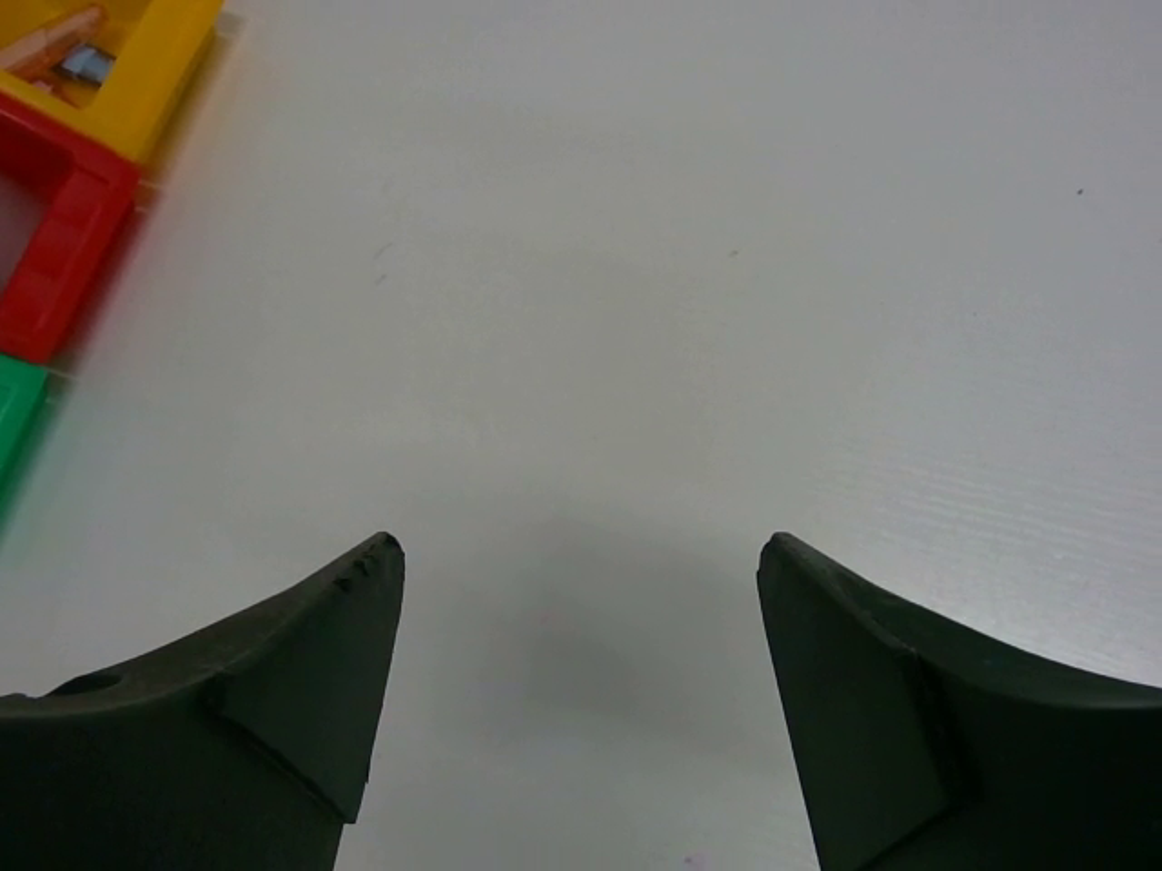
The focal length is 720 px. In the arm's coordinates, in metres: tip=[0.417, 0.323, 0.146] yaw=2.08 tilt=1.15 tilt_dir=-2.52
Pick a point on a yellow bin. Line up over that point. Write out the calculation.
Yellow bin: at (155, 37)
Where the gripper would land: (678, 603)
Gap right in the picture ≈ -0.270 m
Gap up in the picture ≈ 0.309 m
Picture right, in the arm's axes = (cos(yaw), sin(yaw)) = (cos(2.08), sin(2.08)) = (-0.487, 0.873)
Picture up, in the arm's axes = (-sin(yaw), cos(yaw)) = (-0.873, -0.487)
Move = gap right · picture right + gap up · picture up = -0.270 · (-0.487, 0.873) + 0.309 · (-0.873, -0.487) = (-0.138, -0.386) m
New position = tip + move = (0.417, 0.323) + (-0.138, -0.386) = (0.279, -0.063) m
Length of the move = √((-0.138)² + (-0.386)²) = 0.410 m
Lined up before the move (within 0.02 m)? 0.410 ≥ 0.02, so no
